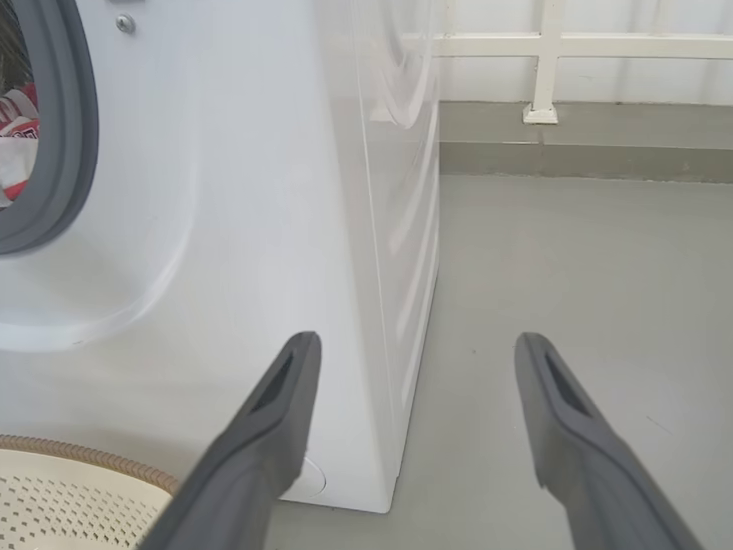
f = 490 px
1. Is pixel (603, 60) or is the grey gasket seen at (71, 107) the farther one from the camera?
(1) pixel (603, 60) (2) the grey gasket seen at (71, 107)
1
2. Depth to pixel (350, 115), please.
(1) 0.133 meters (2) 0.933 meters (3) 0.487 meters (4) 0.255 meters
4
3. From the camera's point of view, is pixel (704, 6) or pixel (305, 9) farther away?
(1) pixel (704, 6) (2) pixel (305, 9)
1
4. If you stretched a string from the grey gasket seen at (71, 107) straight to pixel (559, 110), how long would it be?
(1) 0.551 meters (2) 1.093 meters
2
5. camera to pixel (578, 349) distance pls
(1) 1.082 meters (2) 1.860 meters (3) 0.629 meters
3
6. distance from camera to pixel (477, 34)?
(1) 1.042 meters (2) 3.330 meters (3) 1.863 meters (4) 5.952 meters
1
